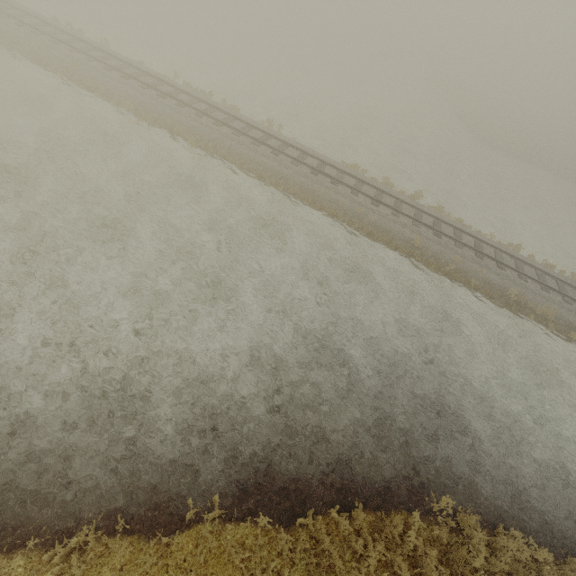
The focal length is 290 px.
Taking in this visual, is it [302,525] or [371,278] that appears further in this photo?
[371,278]

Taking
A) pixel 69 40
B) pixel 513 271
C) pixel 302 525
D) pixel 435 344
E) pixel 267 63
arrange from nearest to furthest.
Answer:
pixel 302 525 → pixel 435 344 → pixel 513 271 → pixel 69 40 → pixel 267 63

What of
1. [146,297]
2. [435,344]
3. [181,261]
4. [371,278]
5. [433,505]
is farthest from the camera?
[371,278]

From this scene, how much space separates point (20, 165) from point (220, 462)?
15451 millimetres

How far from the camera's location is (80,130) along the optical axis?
52.2 feet

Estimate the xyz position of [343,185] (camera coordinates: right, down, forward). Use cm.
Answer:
(352, -650, 1831)

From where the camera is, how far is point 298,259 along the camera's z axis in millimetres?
14148

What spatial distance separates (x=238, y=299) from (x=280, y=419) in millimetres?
4849

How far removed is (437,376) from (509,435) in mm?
3228

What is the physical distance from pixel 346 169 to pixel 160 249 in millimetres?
14215

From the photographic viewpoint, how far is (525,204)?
28391 mm

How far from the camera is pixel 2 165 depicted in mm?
12742

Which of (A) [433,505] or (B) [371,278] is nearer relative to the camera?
(A) [433,505]

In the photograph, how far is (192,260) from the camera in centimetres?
1231

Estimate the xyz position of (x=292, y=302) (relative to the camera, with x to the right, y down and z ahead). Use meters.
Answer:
(0.21, 0.64, 12.32)

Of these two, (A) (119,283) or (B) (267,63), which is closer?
(A) (119,283)

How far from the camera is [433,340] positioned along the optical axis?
13.2m

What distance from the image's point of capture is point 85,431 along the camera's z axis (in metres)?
7.58

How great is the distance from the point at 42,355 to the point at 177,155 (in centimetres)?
1306

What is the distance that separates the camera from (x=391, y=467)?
9.11 m

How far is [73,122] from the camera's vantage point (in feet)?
53.2
